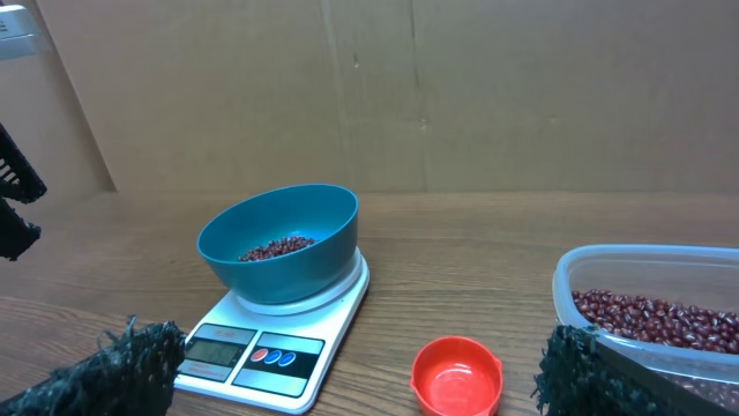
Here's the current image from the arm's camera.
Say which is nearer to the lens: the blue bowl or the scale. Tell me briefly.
It's the scale.
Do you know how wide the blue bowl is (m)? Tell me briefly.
Approximately 0.136 m.
